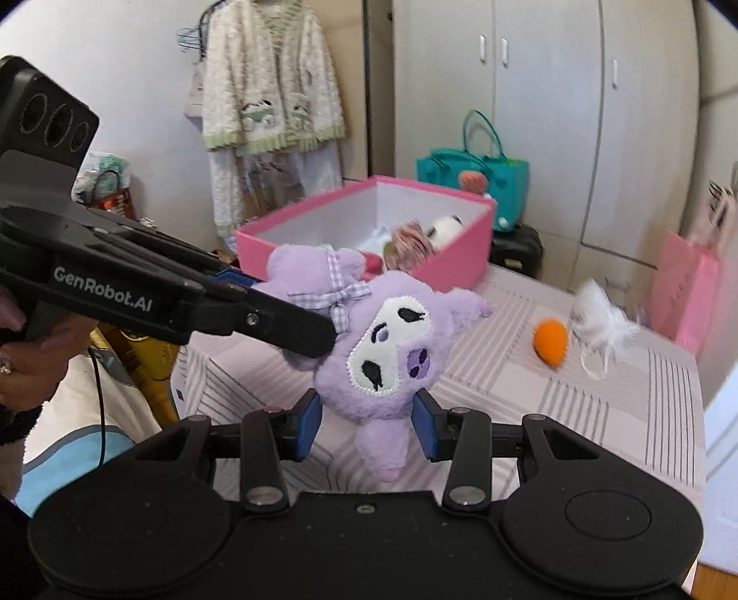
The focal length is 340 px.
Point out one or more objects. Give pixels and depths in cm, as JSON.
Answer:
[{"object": "striped cloth", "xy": [623, 402], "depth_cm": 28.5}, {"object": "cardigan", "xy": [272, 83], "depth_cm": 97.6}]

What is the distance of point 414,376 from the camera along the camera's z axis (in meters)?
0.159

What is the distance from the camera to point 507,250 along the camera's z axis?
92.8 centimetres

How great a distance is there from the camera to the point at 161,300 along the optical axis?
3.60 inches

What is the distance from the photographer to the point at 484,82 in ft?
2.834

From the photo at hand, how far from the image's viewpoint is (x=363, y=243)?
56.5cm

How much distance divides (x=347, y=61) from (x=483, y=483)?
151.6 cm

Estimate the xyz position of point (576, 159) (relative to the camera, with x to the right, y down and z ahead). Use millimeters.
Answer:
(666, -503, 852)

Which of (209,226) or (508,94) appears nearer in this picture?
(508,94)

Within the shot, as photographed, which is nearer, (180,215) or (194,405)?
(194,405)

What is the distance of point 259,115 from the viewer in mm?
1000

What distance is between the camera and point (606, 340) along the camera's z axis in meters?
0.331

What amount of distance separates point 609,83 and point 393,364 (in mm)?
1142

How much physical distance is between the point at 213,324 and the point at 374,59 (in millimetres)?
1419

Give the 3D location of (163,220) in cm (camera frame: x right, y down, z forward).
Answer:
(-101.1, -50.0, 147.5)

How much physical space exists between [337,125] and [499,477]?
1.318 meters

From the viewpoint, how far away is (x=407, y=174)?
1183mm

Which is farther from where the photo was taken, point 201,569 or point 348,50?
point 348,50
